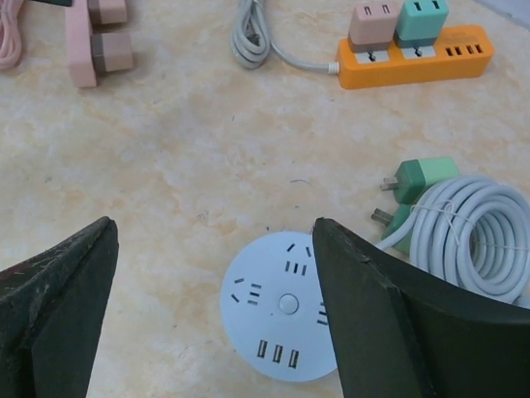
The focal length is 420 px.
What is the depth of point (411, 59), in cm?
43.7
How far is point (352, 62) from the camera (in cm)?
44.3
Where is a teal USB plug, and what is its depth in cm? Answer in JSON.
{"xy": [424, 13], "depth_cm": 40.8}
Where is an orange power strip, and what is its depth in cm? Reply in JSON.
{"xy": [458, 56], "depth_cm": 43.4}
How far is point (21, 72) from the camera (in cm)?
52.0
